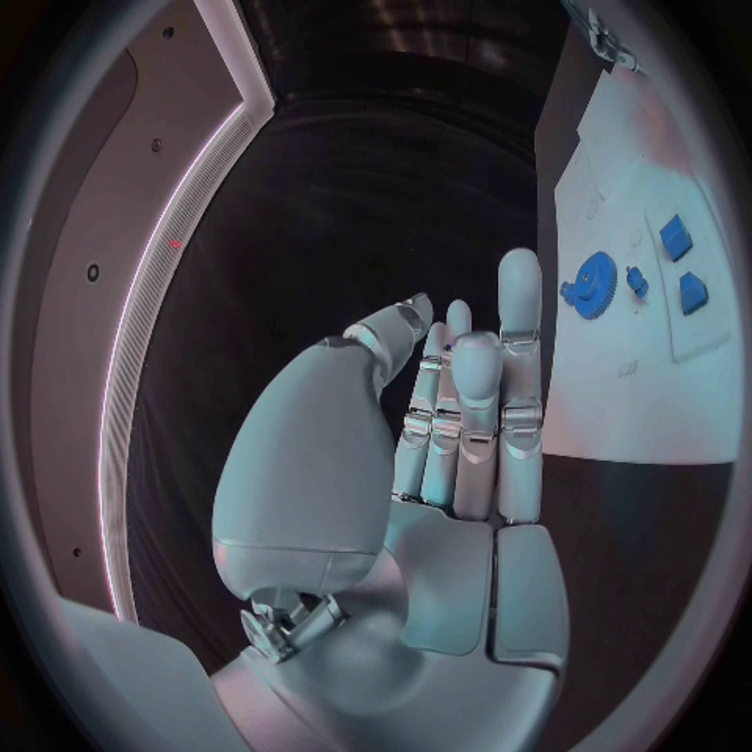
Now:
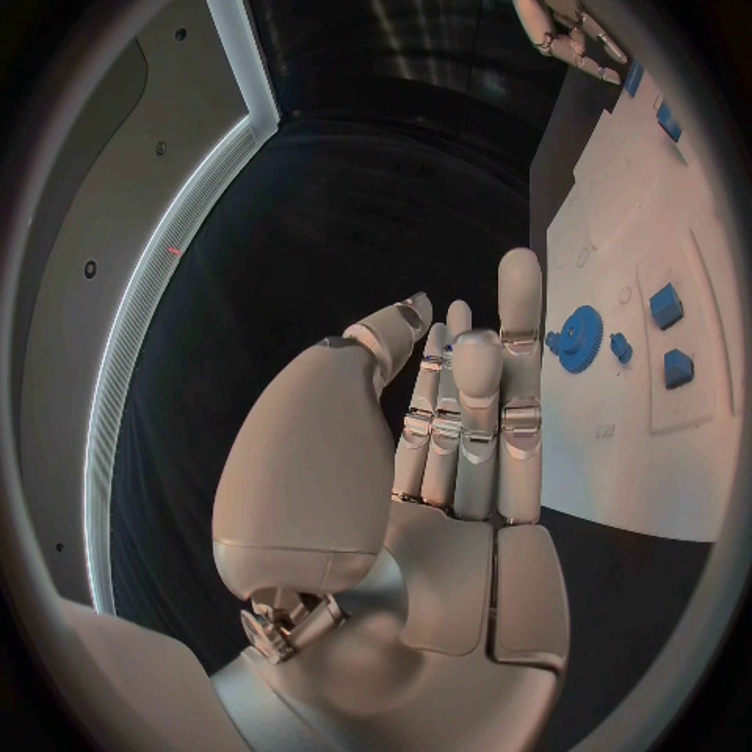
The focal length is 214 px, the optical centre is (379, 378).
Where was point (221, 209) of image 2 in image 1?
[221, 199]
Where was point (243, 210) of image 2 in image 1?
[244, 198]
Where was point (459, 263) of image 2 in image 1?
[466, 232]
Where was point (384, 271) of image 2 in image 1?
[391, 244]
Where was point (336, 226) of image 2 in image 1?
[339, 203]
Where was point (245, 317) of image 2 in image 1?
[252, 301]
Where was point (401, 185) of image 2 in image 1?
[403, 159]
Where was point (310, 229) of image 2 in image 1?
[314, 208]
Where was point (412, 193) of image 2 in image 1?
[415, 166]
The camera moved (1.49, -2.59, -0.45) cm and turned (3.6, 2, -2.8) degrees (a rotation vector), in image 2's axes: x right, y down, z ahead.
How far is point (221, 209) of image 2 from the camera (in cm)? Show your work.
Same point in image 1: (221, 199)
Lens distortion: too large to triangulate
Depth ≈ 84.0 cm
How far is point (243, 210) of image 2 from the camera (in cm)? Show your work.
Same point in image 1: (244, 198)
Lens distortion: too large to triangulate
Depth ≈ 80.3 cm
